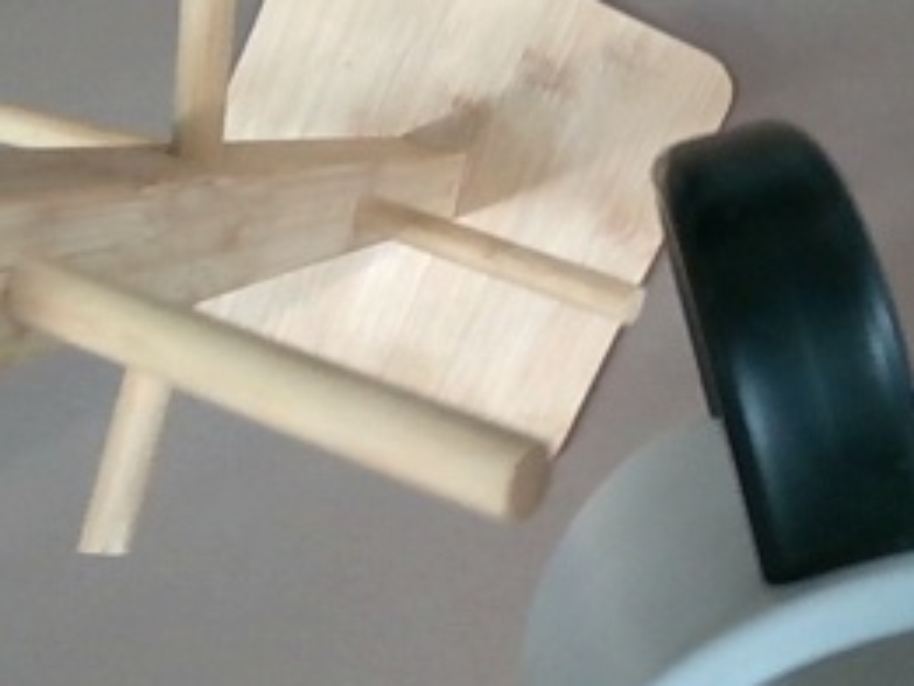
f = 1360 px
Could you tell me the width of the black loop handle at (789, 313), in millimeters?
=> Around 16 mm, I'd say.
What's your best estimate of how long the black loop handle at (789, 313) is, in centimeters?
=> Estimated 3.9 cm.
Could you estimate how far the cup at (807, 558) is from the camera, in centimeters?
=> 11.3 cm.
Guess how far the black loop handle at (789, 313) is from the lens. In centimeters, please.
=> Looks like 11.1 cm.
